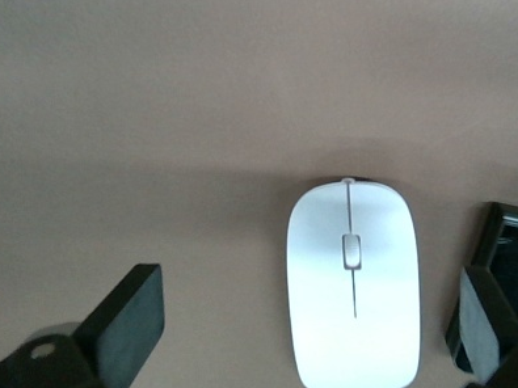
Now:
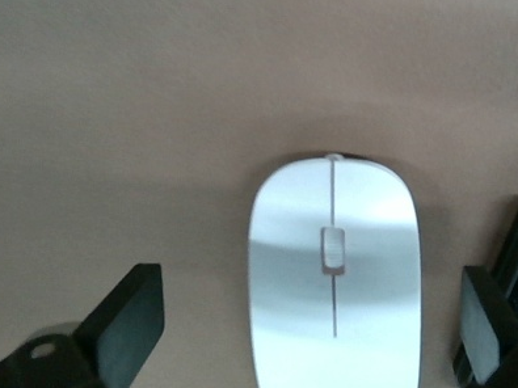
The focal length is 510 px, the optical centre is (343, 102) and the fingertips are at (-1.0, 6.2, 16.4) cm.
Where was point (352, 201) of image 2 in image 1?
[364, 213]
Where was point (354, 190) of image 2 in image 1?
[366, 205]
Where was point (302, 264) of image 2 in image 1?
[329, 263]
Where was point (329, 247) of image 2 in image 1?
[349, 249]
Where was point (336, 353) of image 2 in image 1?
[356, 330]
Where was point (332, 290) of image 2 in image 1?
[352, 282]
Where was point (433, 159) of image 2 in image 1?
[423, 177]
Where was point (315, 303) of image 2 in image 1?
[340, 292]
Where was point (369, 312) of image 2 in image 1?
[380, 298]
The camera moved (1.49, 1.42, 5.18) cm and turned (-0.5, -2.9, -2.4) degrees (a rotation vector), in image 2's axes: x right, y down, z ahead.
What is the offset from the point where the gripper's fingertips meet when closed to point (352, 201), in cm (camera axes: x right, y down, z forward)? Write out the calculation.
Same point in image 1: (364, 213)
Lens distortion: small
With the camera's turn undone = (364, 213) rotated by (0.5, 2.9, 2.4) degrees = (385, 210)
Disparity in x = 385 - 352 = 33 px
Pixels from centre = 385 - 343 = 42 px
Depth = (focal length * move right - pixels from centre * move ahead) / disparity = (510 * 1.49 - 42 * 5.18) / 33 = (759.9 - 217.56) / 33 = 542.34 / 33 = 16.4 cm
Right of the camera = (x - centre x) * depth / focal length = (352 - 343) * 16.4 / 510 = 0.3 cm
Down from the camera = (y - centre y) * depth / focal length = (201 - 102) * 16.4 / 510 = 3.2 cm
Offset = (right, down, depth) - fingertips = (0.3, 3.2, 16.4) - (-1.0, 6.2, 16.4) = (1.3, -3.0, 0.0) cm
If I closed now, would that point be between the fingertips? no
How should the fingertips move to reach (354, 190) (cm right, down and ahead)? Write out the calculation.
Same point in image 1: (366, 205)
Lens distortion: small
With the camera's turn undone = (366, 205) rotated by (0.5, 2.9, 2.4) degrees = (388, 202)
Disparity in x = 388 - 354 = 34 px
Pixels from centre = 388 - 343 = 45 px
Depth = (focal length * move right - pixels from centre * move ahead) / disparity = (510 * 1.49 - 45 * 5.18) / 34 = (759.9 - 233.1) / 34 = 526.8 / 34 = 15.5 cm
Right of the camera = (x - centre x) * depth / focal length = (354 - 343) * 15.5 / 510 = 0.3 cm
Down from the camera = (y - centre y) * depth / focal length = (190 - 102) * 15.5 / 510 = 2.7 cm
Offset = (right, down, depth) - fingertips = (0.3, 2.7, 15.5) - (-1.0, 6.2, 16.4) = (1.3, -3.5, -0.9) cm
If I closed now, would that point be between the fingertips? no
